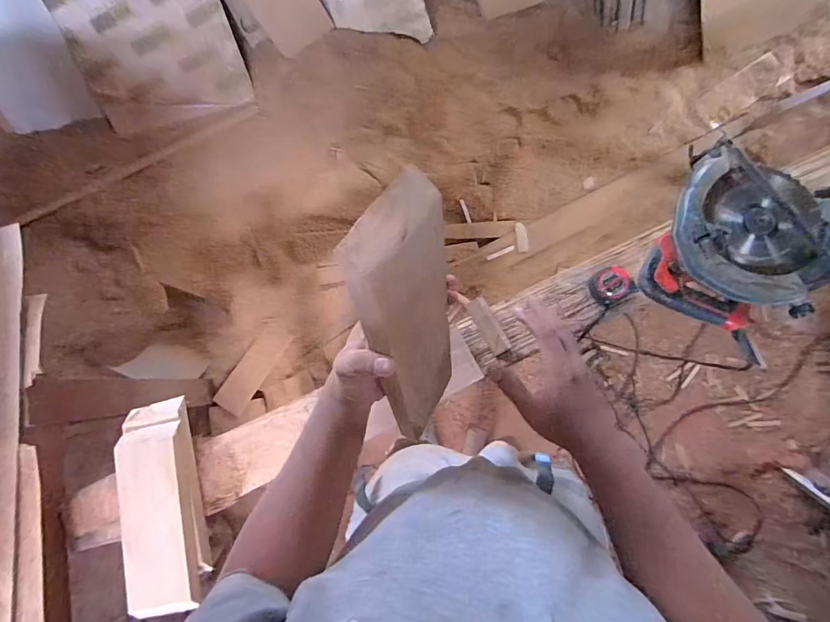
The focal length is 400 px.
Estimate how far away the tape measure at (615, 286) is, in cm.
73.5
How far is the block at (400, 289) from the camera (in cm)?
41.4
